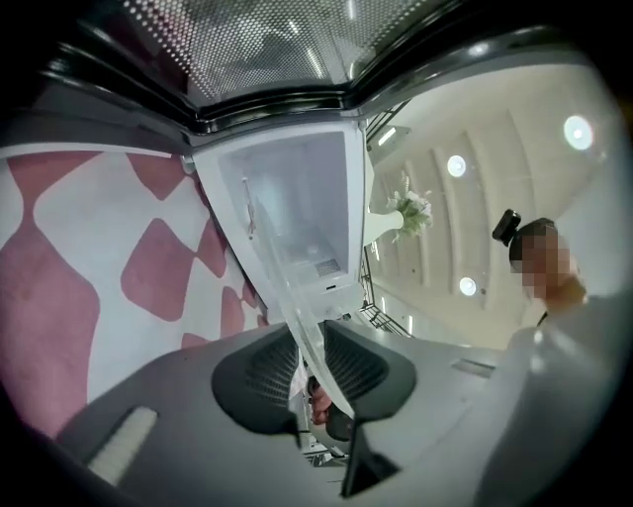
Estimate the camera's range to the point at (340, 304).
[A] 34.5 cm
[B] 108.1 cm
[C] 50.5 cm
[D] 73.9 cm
A

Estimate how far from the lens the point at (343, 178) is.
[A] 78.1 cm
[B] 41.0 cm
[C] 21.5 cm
C

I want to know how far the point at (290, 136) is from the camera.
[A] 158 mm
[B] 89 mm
A

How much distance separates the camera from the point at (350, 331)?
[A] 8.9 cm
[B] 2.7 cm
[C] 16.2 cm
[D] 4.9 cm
A

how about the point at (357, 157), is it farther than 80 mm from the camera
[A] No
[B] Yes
B

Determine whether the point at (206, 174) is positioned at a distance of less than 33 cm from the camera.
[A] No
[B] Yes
B

